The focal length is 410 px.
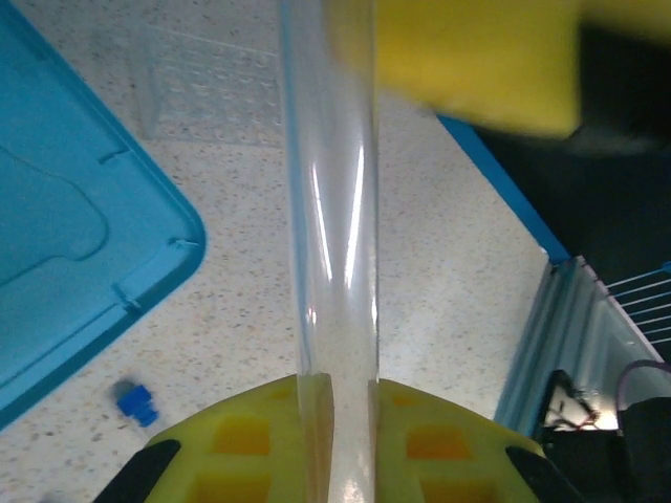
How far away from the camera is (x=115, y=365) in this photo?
22.4 centimetres

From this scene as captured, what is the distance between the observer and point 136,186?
264mm

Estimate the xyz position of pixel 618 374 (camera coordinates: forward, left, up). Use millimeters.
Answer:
(519, -364, -159)

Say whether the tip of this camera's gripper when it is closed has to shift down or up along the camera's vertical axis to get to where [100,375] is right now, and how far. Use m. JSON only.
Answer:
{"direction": "down", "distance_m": 0.033}

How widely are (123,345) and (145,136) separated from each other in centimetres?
14.6

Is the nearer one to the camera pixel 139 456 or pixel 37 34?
pixel 139 456

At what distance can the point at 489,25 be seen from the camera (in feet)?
0.289

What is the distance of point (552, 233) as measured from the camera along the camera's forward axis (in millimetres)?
591

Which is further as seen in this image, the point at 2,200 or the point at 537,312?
the point at 537,312

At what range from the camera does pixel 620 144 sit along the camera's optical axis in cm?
9.7

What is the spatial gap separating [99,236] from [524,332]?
420 millimetres

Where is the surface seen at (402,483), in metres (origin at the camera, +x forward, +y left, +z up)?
(0.054, -0.009, -0.031)

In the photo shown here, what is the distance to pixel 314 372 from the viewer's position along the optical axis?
0.205ft

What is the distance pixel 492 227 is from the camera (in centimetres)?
49.1

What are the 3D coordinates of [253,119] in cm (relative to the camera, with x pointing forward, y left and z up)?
(34.7, 7.0, 11.2)

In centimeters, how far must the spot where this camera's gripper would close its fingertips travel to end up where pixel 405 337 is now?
26.3

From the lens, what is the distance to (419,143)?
47.6 cm

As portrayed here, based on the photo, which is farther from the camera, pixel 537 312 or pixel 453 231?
pixel 537 312

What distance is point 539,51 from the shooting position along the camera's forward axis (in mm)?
90

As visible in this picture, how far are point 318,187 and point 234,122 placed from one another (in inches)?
12.04

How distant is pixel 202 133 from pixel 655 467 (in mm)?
410

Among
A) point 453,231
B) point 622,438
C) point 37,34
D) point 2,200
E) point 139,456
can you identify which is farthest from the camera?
point 453,231

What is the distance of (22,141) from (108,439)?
176 millimetres

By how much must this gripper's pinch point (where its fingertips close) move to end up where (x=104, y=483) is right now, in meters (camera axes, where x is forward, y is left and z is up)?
(0.108, 0.117, -0.082)

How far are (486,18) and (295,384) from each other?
0.088 metres

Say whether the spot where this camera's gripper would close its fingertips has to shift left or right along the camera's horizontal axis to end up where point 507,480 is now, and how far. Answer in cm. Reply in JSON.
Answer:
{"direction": "right", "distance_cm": 2.2}

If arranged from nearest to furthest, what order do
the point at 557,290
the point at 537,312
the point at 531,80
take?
1. the point at 531,80
2. the point at 537,312
3. the point at 557,290
